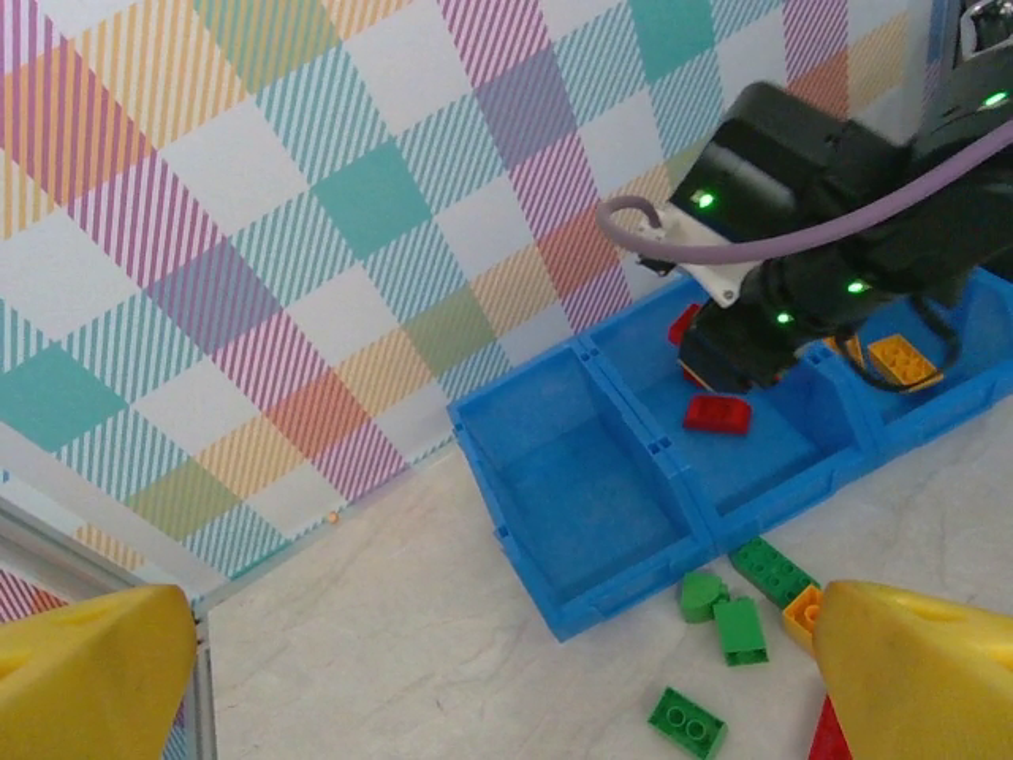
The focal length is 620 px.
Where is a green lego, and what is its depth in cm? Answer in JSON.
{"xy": [757, 561], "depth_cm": 51.6}
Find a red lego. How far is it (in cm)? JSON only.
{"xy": [713, 412], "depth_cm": 62.4}
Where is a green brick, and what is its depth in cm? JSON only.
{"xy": [744, 645], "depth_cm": 46.6}
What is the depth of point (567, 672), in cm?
53.1
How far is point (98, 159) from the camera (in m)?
0.485
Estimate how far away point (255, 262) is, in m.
0.579
